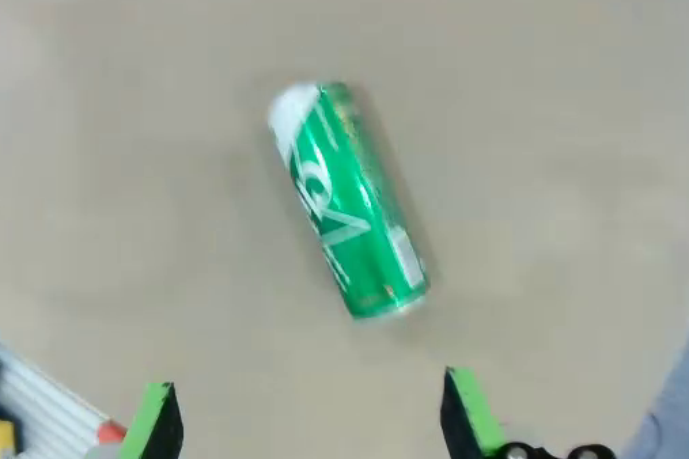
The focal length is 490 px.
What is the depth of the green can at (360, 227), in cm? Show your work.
Actual size ≈ 13.8 cm
Endpoints: (299, 84), (396, 310)
Apparent size = √((396 − 299)² + (310 − 84)²) = 246 px
Depth = focal length × actual size ÷ apparent size = 490 × 13.8 ÷ 246 = 27.5 cm
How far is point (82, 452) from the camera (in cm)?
62.2
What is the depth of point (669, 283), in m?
0.242
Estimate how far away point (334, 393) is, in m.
0.338
